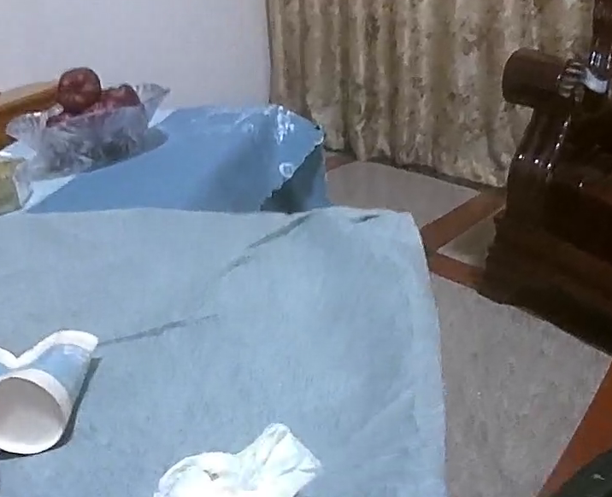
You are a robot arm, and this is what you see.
Operator: Can you tell me whether the surface at (591, 107) or the surface at (173, 416) is closer to the camera?
Robot: Going with the surface at (173, 416).
Operator: Find the distance between the surface at (139, 311) and the camera. A rough figure will do.
Robot: 364 mm or so.
Operator: Report the point-to-point distance between the surface at (139, 311) and the surface at (238, 492). A rough figure will do.
Robot: Roughly 207 mm in a straight line.
